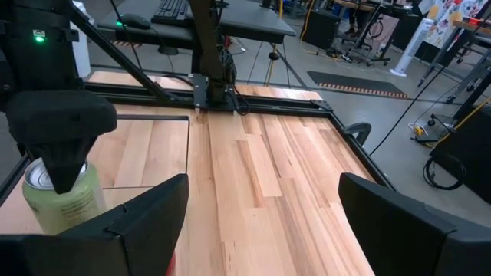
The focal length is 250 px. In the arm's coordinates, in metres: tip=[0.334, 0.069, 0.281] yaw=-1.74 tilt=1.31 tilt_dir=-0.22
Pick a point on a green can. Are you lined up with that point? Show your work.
Green can: pixel (62, 210)
Going straight down, the gripper lands: below the picture
Error right in the picture ~ -0.167 m
Error up in the picture ~ 0.078 m
Picture right, in the arm's axes = (cos(yaw), sin(yaw)) = (cos(-1.74), sin(-1.74)) = (-0.168, -0.986)
Picture up, in the arm's axes = (-sin(yaw), cos(yaw)) = (0.986, -0.168)
Move = error right * picture right + error up * picture up = -0.167 * (-0.168, -0.986) + 0.078 * (0.986, -0.168) = (0.105, 0.152) m
New position = tip + move = (0.334, 0.069) + (0.105, 0.152) = (0.439, 0.221) m
Length of the move = sqrt(0.105**2 + 0.152**2) = 0.185 m
Lined up (within 0.02 m)? 0.185 >= 0.02, so no
